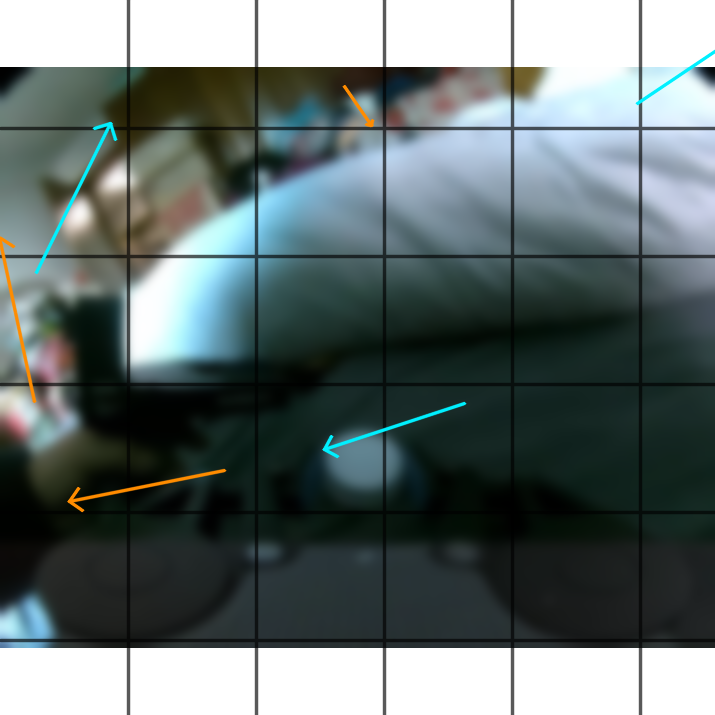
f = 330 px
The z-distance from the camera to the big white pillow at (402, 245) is 23.7cm.
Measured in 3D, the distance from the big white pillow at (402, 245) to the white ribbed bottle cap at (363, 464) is 17.4cm.
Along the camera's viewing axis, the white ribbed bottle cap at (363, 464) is 12.4cm out.
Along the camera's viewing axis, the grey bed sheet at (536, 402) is 13.6cm out.
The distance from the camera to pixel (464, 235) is 21.1cm.
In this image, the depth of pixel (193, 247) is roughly 38.0cm.
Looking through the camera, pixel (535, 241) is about 18.5cm away.
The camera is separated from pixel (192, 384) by 19.2cm.
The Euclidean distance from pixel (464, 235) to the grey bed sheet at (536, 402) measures 13.2cm.
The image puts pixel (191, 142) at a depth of 125.0cm.
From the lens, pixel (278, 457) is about 19.1cm away.
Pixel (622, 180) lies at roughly 13.9cm from the camera.
